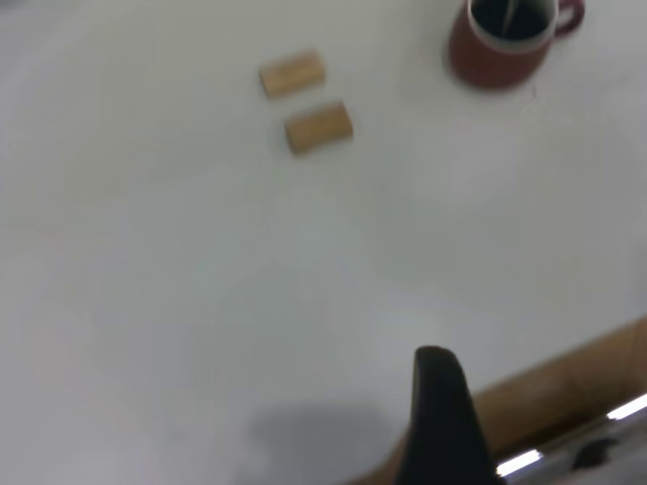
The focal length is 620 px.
If you swept your gaze across the photo from one side edge to the other, which edge, right or left, should you start from to reach the red cup as early as possible? Answer: right
Going by the picture, should the red cup be shifted left or right to make it less off-centre? Answer: left
Suppose the wooden block at [301, 71] is dragged straight away from the handle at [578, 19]. Which way does it move in the camera's view, left or right? Answer: left
If a divider is placed between the wooden block at [301, 71] and the handle, on which side of it in the image does the handle end up, left or right? Answer: right
